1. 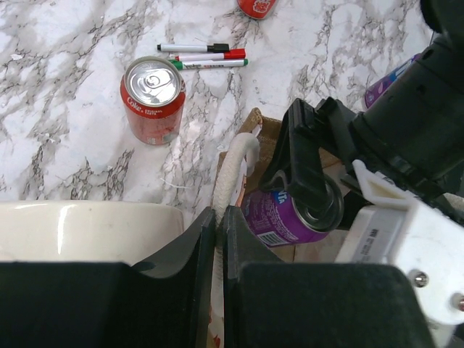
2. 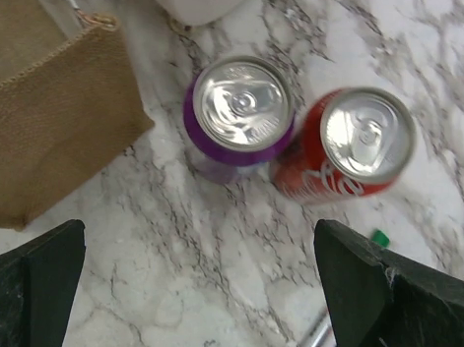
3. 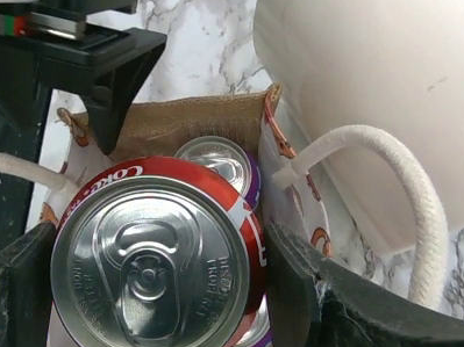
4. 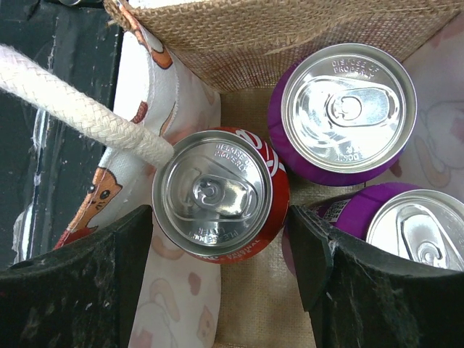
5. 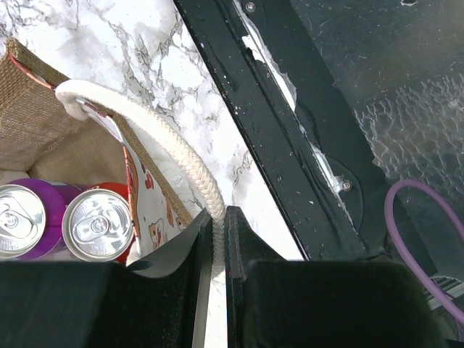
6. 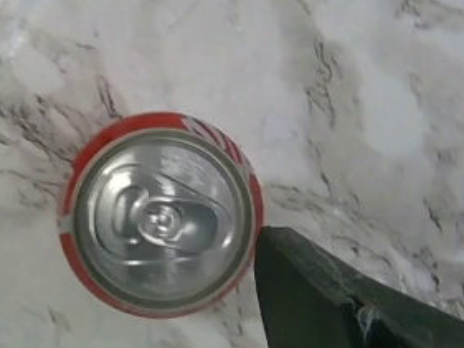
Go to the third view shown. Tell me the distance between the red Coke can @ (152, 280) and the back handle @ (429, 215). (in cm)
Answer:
9.5
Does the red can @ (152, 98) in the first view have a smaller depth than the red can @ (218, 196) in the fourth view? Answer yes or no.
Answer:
No.
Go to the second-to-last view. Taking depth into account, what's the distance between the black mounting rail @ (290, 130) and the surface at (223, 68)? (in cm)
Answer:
10.9
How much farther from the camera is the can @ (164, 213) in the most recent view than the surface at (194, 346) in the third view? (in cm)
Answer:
7.0
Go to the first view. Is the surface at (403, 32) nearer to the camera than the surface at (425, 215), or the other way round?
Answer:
surface at (425, 215)
